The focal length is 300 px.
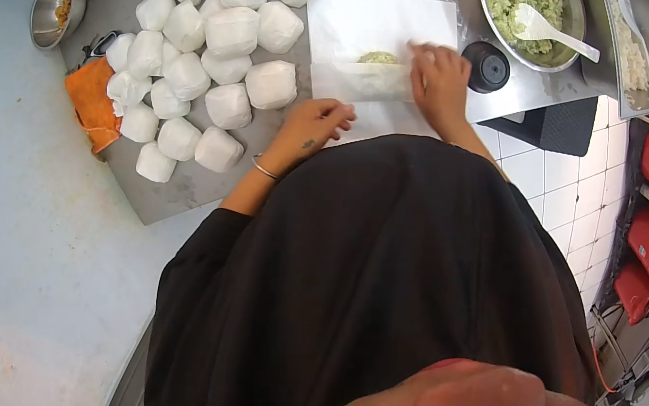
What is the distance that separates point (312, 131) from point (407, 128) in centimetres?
21.0

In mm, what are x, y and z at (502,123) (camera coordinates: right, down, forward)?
(649, -290, 916)

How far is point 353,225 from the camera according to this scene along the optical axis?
0.669 ft

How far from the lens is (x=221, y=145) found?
48.9 cm

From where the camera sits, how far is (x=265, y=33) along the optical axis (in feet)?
1.295

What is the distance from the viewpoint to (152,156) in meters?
0.509

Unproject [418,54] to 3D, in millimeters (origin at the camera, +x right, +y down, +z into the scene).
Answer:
(139, -220, 385)

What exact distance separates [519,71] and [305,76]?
40.7 cm

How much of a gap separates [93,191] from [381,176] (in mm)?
607

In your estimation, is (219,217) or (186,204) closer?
(219,217)

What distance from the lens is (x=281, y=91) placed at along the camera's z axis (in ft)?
1.437

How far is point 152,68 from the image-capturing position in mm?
395

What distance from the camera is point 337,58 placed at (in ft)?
1.462

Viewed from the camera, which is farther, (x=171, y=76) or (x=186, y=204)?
(x=186, y=204)

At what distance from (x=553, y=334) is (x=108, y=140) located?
0.777 m

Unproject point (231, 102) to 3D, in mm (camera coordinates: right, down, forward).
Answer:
(-152, -165, 455)

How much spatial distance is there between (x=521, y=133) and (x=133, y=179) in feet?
4.006

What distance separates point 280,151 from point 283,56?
200mm

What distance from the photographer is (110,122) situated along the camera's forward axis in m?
0.470

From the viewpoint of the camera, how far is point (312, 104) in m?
0.399
